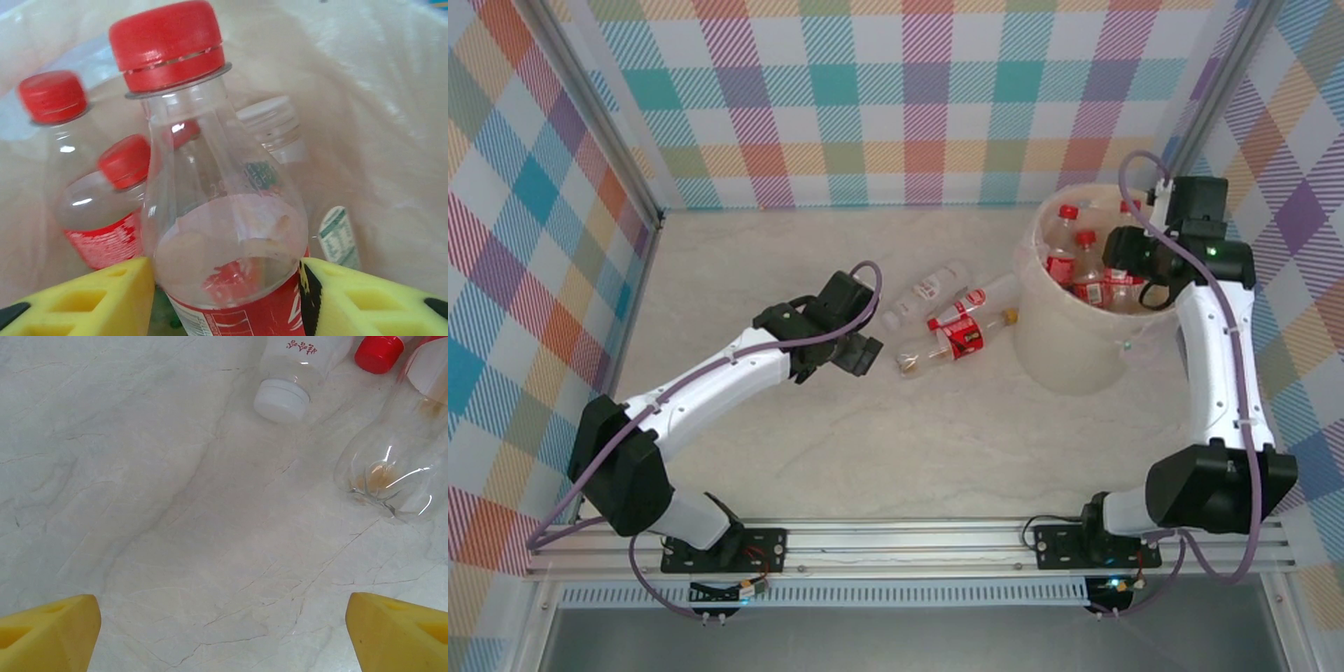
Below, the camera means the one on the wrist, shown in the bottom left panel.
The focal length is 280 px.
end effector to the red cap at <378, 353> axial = 16.4 cm
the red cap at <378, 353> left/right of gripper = right
